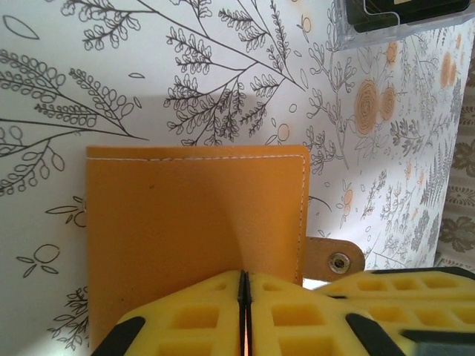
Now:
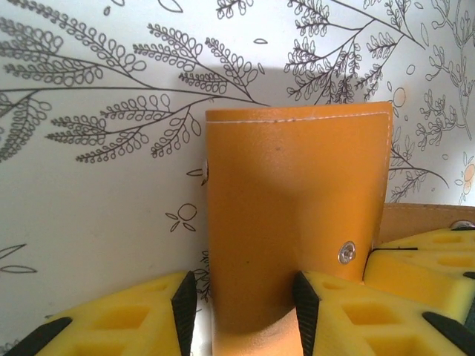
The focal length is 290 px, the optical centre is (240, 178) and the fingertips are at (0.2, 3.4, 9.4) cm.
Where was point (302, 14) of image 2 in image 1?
[183, 52]
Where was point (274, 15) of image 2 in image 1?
[152, 51]
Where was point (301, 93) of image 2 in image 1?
[183, 127]
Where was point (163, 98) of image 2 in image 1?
[13, 130]
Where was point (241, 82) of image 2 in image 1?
[114, 116]
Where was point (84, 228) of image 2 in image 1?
out of view
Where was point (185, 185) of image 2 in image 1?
[44, 225]
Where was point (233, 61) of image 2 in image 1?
[104, 94]
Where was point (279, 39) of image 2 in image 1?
[158, 75]
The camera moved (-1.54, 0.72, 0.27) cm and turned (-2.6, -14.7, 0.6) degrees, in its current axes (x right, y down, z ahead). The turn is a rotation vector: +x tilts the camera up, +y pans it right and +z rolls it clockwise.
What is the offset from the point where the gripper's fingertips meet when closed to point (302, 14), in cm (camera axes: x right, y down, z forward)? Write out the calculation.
Same point in image 1: (183, 52)
Lens distortion: small
Without the rotation = (183, 52) rotated by (2.6, 14.7, -0.6) degrees = (256, 39)
Disparity in x = 256 − 302 = -46 px
Pixels from centre = 256 − 240 = 16 px
Depth = (focal length × move right − pixels from centre × move ahead) / disparity = (290 × (-1.54) − 16 × 0.27) / (-46) = (-446.6 − 4.32) / (-46) = -450.92 / (-46) = 9.8 cm
Right of the camera = (x − centre x) × depth / focal length = (302 − 240) × 9.8 / 290 = 2.1 cm
Down from the camera = (y − centre y) × depth / focal length = (14 − 178) × 9.8 / 290 = -5.5 cm
Offset = (right, down, depth) − fingertips = (2.1, -5.5, 9.8) − (0.2, 3.4, 9.4) = (1.9, -8.9, 0.4) cm
Between the fingers? no
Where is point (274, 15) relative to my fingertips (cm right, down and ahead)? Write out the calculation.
Same point in image 1: (152, 51)
Lens distortion: small
Without the rotation = (152, 51) rotated by (2.6, 14.7, -0.6) degrees = (227, 41)
Disparity in x = 227 − 274 = -47 px
Pixels from centre = 227 − 240 = -13 px
Depth = (focal length × move right − pixels from centre × move ahead) / disparity = (290 × (-1.54) − (-13) × 0.27) / (-47) = (-446.6 − (-3.51)) / (-47) = -443.09 / (-47) = 9.4 cm
Right of the camera = (x − centre x) × depth / focal length = (274 − 240) × 9.4 / 290 = 1.1 cm
Down from the camera = (y − centre y) × depth / focal length = (15 − 178) × 9.4 / 290 = -5.3 cm
Offset = (right, down, depth) − fingertips = (1.1, -5.3, 9.4) − (0.2, 3.4, 9.4) = (0.9, -8.7, 0.0) cm
Between the fingers? no
